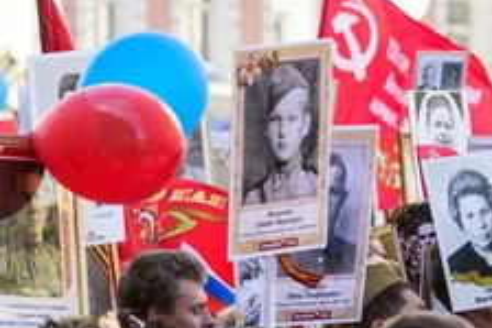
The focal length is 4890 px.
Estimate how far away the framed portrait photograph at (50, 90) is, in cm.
1679.8
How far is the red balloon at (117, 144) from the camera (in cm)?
1188.2
